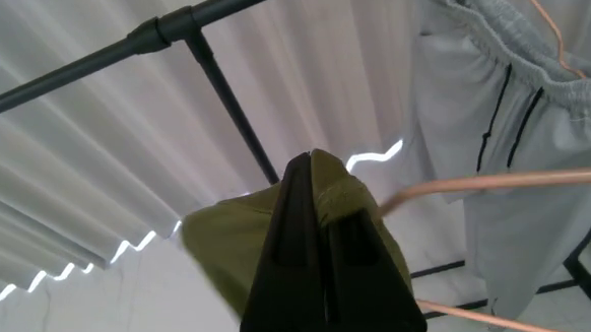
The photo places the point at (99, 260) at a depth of 1.66 metres.
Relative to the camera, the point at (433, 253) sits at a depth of 1.24 metres.
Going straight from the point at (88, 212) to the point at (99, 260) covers 0.35 metres.
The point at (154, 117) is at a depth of 1.22 metres.
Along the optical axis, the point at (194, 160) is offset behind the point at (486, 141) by 0.86 metres.
